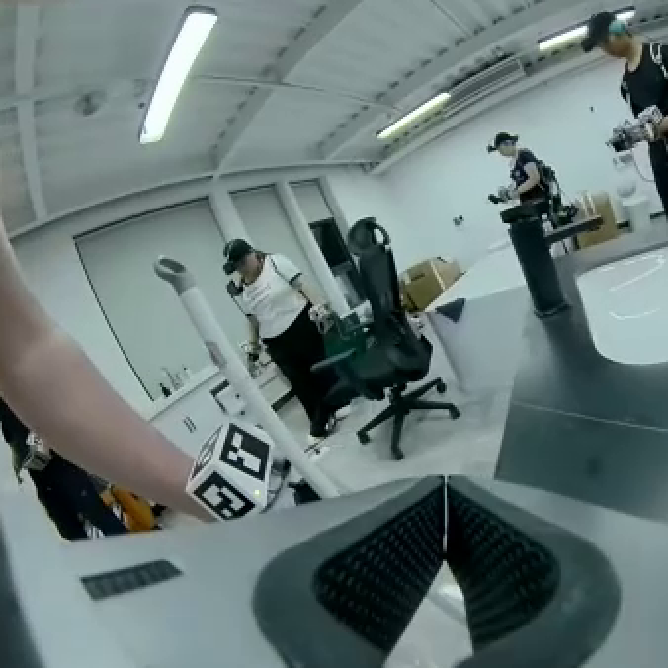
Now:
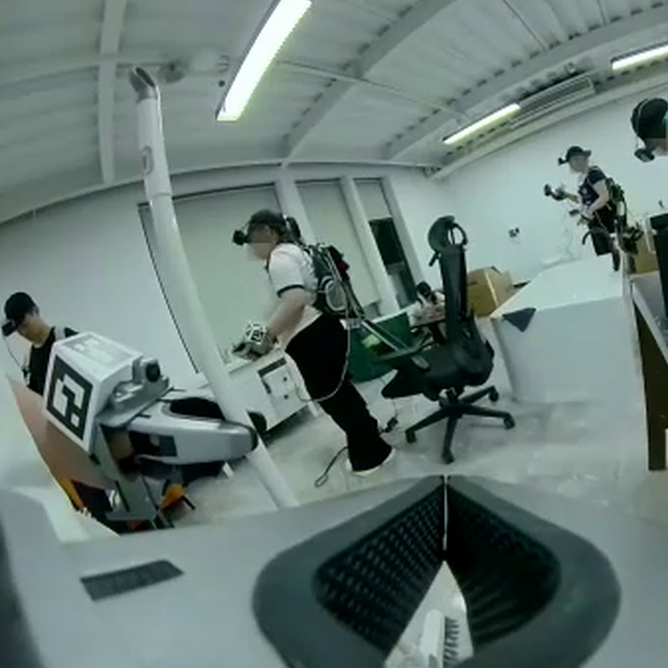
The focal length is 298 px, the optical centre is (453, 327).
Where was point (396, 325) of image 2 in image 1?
[348, 325]
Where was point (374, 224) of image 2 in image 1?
[315, 226]
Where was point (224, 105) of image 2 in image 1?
[145, 127]
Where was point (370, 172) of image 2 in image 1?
[306, 174]
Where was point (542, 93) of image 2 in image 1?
[471, 80]
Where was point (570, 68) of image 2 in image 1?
[497, 52]
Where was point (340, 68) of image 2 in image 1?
[260, 75]
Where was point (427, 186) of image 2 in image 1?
[367, 182]
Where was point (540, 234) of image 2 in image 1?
[485, 219]
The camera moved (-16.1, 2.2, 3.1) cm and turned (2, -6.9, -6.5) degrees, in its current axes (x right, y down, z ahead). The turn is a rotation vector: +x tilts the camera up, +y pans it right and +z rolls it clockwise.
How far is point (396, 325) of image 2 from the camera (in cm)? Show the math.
Same point in image 1: (348, 325)
Lens distortion: small
Without the rotation = (348, 325) rotated by (-2, 6.9, 6.5) degrees = (387, 326)
Shift in x = 387 - 396 = -9 px, too small to triangulate
Depth ≈ 342.3 cm
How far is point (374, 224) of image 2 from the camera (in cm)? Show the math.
Same point in image 1: (315, 226)
Lens distortion: too large to triangulate
Depth ≈ 415.0 cm
